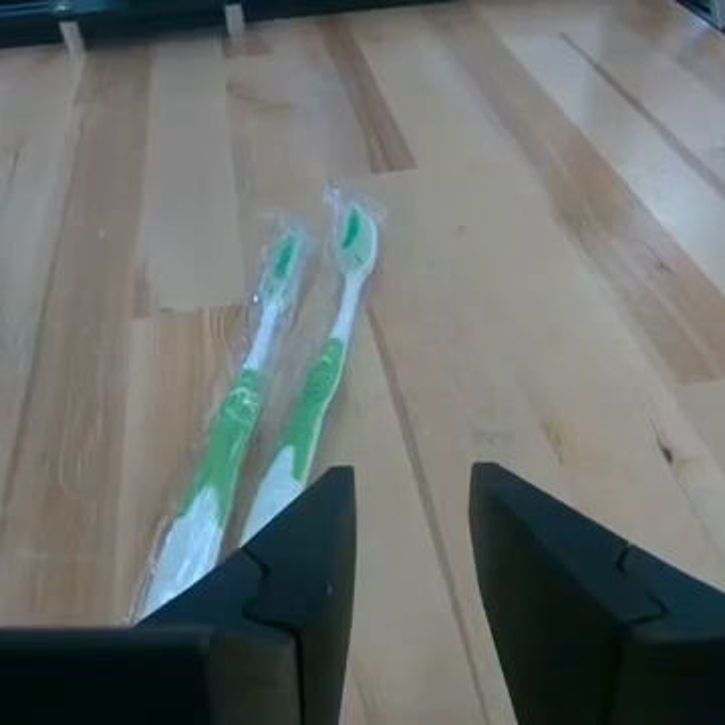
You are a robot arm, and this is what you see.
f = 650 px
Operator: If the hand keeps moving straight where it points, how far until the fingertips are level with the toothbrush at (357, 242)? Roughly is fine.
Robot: 16 centimetres
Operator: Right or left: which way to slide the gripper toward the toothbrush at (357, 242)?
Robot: left
